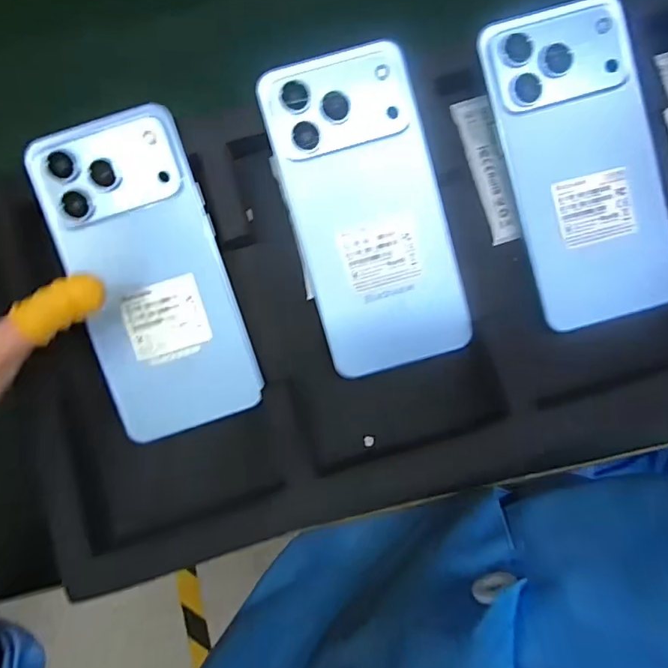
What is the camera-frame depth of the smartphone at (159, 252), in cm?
25.2
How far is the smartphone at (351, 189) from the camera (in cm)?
25.3
